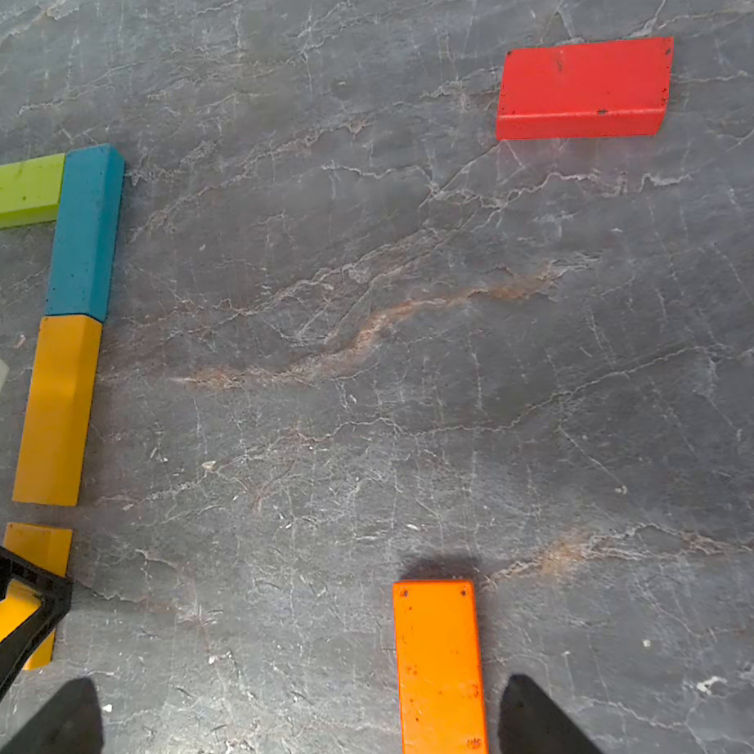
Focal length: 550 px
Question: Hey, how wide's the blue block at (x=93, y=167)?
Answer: Best guess: 33 millimeters.

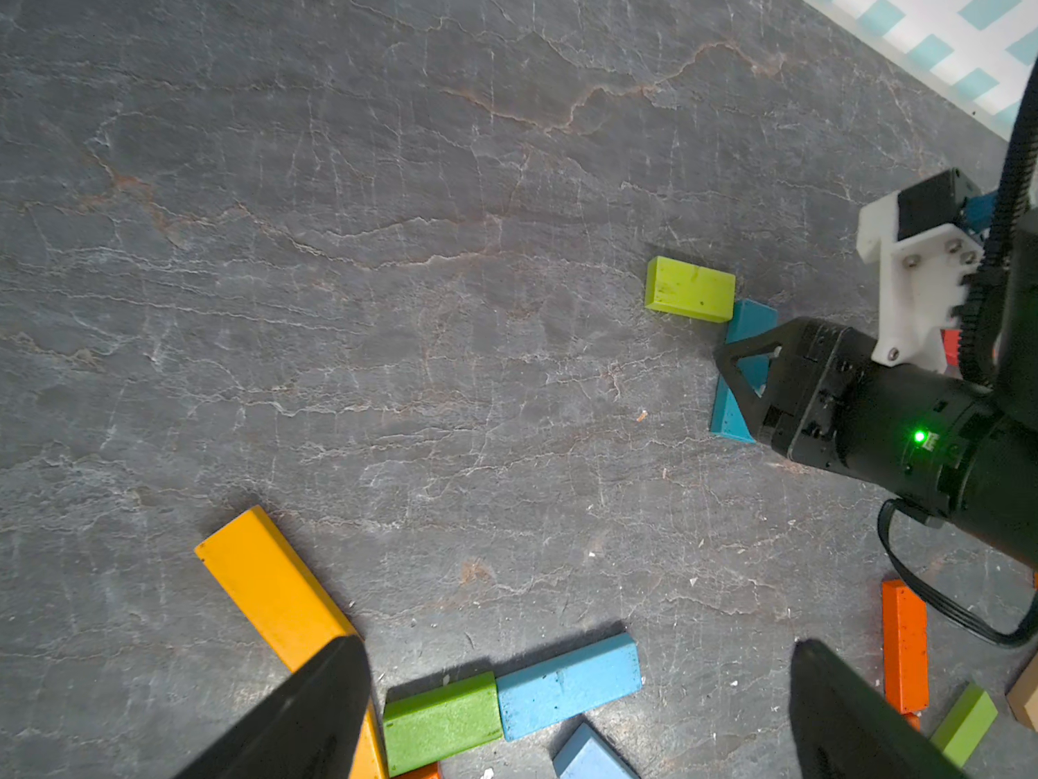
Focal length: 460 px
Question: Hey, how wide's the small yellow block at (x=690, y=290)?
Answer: Best guess: 32 millimeters.

